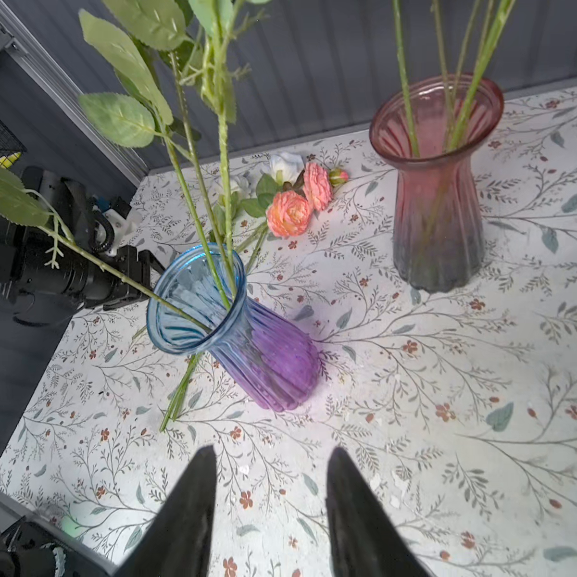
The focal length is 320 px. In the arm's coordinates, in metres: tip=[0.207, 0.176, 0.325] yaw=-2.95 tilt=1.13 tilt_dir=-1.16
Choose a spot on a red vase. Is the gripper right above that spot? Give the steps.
Red vase: pixel (437, 215)
Spot straight below the gripper: (398, 507)
Offset right in the image ~ 0.101 m
Offset up in the image ~ 0.215 m
Image right, in the arm's axes = (cos(yaw), sin(yaw)) = (cos(-2.95), sin(-2.95)) = (-0.982, -0.190)
Image up, in the arm's axes = (-sin(yaw), cos(yaw)) = (0.190, -0.982)
Move = offset right * image right + offset up * image up = 0.101 * (-0.982, -0.190) + 0.215 * (0.190, -0.982) = (-0.058, -0.230) m
Target = tip + move = (0.207, 0.176) + (-0.058, -0.230) = (0.149, -0.054) m
Distance to move = sqrt((-0.058)**2 + (-0.230)**2) = 0.237 m
Lined up (within 0.02 m)? 0.237 >= 0.02, so no
